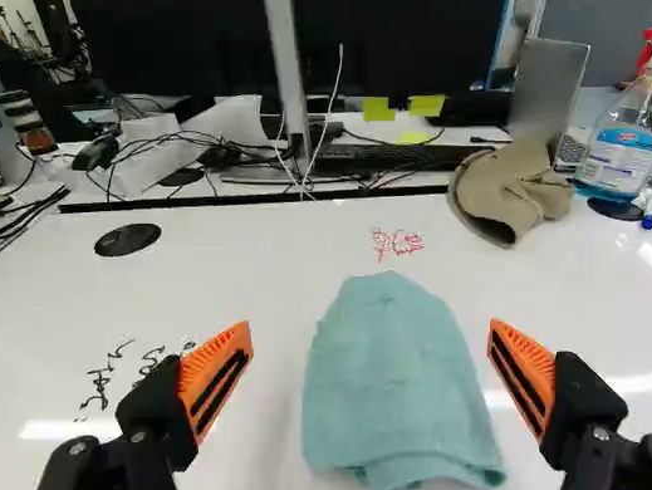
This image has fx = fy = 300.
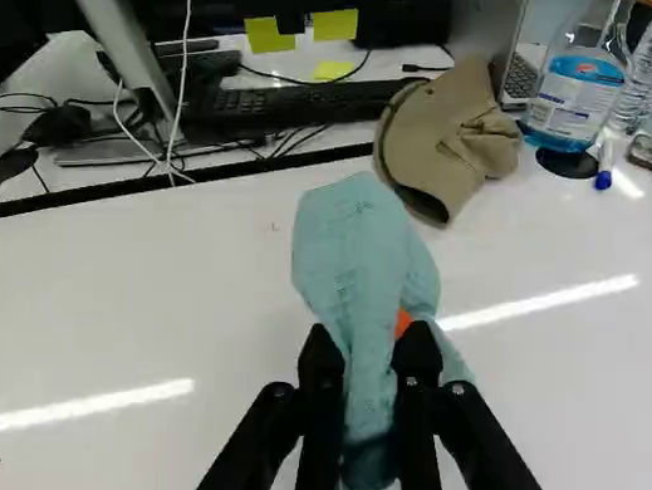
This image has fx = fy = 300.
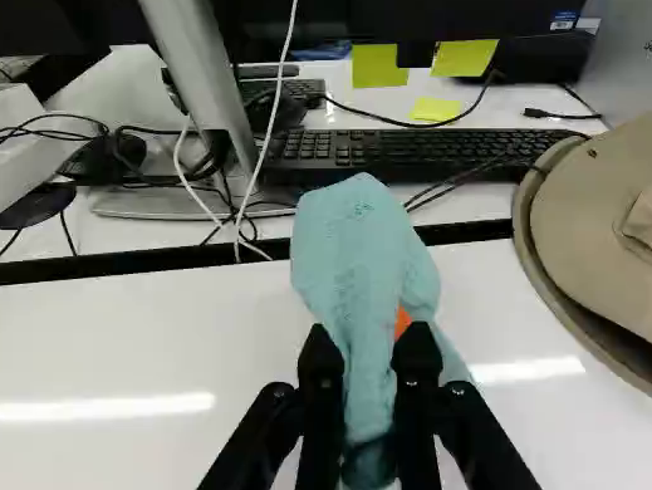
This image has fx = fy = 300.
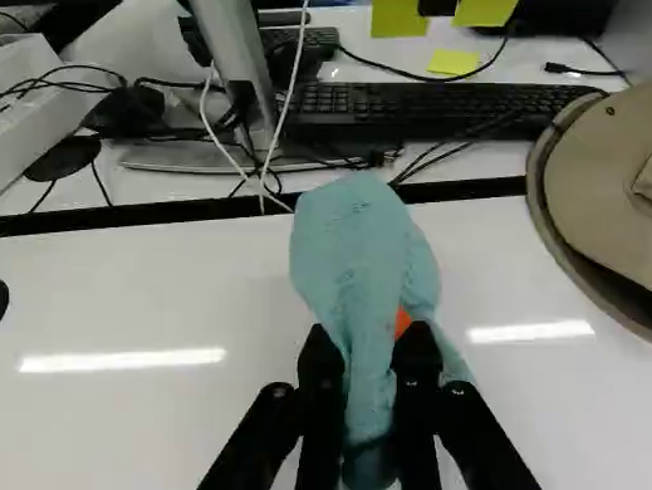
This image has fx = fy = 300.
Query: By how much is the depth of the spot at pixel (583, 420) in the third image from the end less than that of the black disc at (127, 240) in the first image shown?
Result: 28.8 cm
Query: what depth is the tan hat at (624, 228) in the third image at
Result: about 25.2 cm
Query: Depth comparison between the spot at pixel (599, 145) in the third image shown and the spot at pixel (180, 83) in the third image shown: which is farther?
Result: the spot at pixel (599, 145) in the third image shown
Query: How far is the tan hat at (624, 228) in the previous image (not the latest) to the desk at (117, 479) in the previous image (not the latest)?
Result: about 44.9 cm
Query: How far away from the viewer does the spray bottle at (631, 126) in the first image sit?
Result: about 43.6 cm
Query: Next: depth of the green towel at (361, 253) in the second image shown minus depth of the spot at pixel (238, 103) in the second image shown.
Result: about -39.0 cm
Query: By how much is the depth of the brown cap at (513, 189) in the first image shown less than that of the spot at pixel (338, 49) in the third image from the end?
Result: 25.6 cm
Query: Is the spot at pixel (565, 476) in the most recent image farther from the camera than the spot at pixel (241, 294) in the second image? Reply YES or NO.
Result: NO
